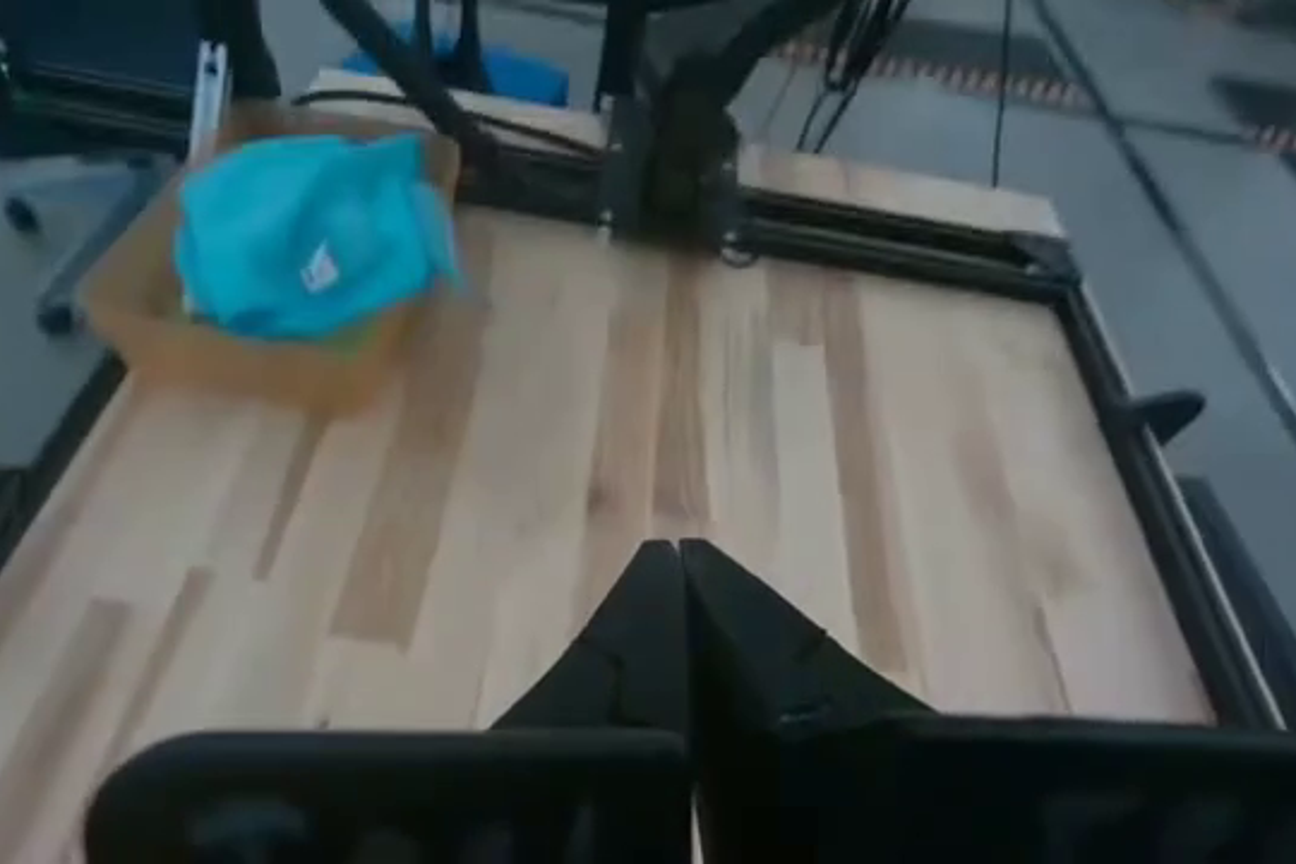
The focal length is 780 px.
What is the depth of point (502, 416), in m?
0.546
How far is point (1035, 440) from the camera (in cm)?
60.1
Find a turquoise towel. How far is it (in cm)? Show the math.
Position in the image: (313, 243)
Edge pixels: (182, 274), (434, 190)
Size in the image = √((434 − 182)² + (274 − 190)²) = 266 px
Physical size ≈ 16.7 cm
Distance from the camera = focal length × physical size / size in the image = 780 × 16.7 / 266 = 49.0 cm
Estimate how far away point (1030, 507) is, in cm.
55.9
